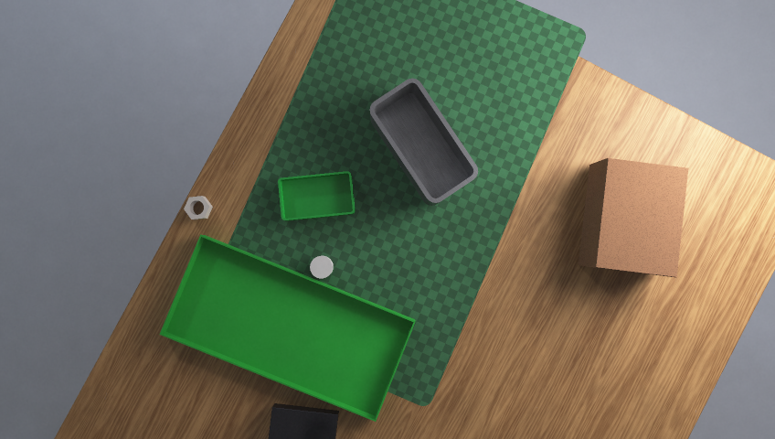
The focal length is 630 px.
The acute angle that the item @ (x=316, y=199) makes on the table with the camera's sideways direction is 6 degrees.
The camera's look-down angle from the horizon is 88 degrees.
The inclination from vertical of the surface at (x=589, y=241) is 0 degrees.
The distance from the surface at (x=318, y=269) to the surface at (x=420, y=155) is 22 centimetres.
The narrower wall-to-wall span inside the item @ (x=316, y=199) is 6 centimetres.
